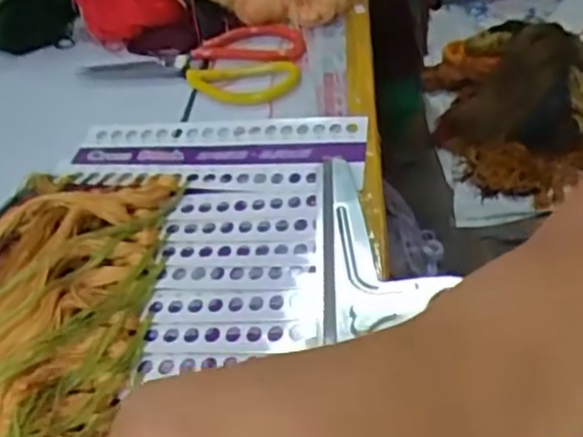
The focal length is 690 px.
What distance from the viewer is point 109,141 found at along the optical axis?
23.63 inches

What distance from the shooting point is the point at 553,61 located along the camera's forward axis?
137.7 cm

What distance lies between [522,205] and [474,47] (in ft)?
1.423

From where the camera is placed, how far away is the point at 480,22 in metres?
1.604

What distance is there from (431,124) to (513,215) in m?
0.259

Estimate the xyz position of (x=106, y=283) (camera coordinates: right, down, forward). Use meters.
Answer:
(-0.123, 0.044, 0.464)

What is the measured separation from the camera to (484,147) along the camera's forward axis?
130.5 cm

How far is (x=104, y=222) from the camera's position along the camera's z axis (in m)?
0.494

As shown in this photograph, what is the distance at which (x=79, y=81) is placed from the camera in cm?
66.4

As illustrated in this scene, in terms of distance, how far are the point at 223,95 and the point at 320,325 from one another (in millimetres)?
277

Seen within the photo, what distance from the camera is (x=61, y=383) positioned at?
40.8cm

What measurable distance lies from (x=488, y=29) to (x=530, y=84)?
304 mm

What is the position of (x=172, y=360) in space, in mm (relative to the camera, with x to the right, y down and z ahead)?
(-74, 88, 430)

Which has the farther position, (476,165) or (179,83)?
(476,165)

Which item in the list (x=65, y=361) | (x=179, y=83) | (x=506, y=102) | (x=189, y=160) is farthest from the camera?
(x=506, y=102)

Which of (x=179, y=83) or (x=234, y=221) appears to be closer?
(x=234, y=221)

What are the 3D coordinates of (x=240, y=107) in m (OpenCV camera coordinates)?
(-0.044, -0.097, 0.602)

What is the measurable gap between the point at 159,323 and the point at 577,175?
1.047 m

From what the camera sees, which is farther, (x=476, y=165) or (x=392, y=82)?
(x=476, y=165)

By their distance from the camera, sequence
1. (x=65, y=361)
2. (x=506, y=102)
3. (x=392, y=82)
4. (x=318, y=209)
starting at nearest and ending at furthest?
(x=65, y=361) → (x=318, y=209) → (x=392, y=82) → (x=506, y=102)

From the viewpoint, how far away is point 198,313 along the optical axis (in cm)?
45.1

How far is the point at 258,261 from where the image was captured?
47.6 cm

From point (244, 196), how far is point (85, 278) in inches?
5.13
